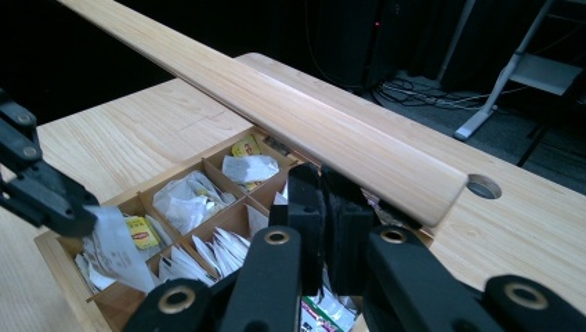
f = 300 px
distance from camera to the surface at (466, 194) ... 400 millimeters
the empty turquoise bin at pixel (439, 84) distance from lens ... no empty turquoise bin visible
